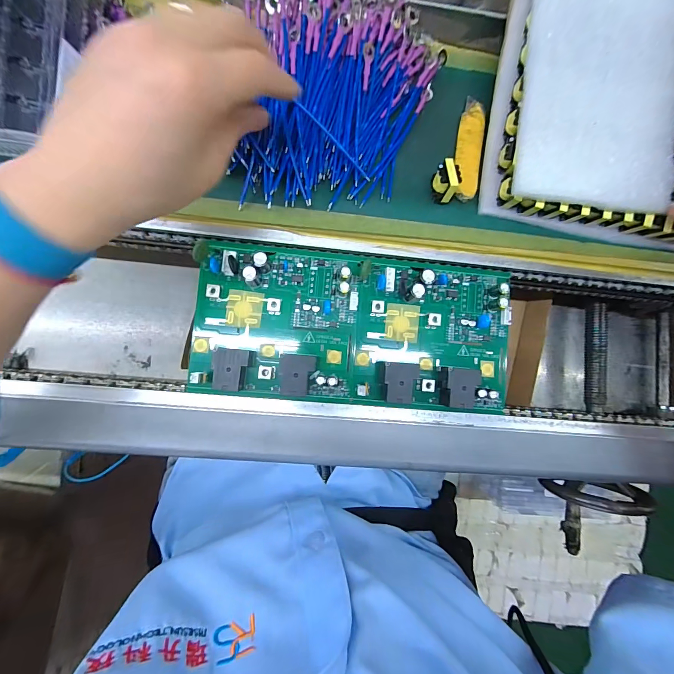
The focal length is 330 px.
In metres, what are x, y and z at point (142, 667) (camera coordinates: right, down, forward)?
(-0.091, 0.155, 0.156)

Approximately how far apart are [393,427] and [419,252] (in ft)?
0.474

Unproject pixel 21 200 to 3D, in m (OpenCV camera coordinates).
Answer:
(-0.132, -0.057, 0.139)

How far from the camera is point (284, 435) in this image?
0.834ft

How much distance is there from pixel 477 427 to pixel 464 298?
4.25 inches

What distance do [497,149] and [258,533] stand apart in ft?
1.141

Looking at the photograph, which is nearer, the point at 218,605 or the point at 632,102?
the point at 218,605

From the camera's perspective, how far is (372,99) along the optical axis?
271mm

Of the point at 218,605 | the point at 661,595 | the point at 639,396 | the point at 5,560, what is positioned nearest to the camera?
the point at 218,605

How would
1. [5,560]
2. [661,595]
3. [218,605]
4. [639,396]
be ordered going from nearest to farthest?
[218,605] < [661,595] < [5,560] < [639,396]

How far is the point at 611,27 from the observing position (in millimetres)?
238

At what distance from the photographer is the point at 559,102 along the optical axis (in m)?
0.239

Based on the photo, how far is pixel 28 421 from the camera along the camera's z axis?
236 millimetres

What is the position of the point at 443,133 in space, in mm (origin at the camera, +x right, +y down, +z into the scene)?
(93, -178, 290)

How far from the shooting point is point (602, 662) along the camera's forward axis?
20.6 centimetres

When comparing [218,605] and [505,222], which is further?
[505,222]

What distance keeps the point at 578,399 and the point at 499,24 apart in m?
0.387

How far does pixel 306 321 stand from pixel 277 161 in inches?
4.90

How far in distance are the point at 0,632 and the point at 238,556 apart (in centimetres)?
36.0

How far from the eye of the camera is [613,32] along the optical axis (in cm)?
23.8

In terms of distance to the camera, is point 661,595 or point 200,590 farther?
point 661,595

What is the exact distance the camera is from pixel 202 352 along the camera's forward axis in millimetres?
266

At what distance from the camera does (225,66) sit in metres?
0.147
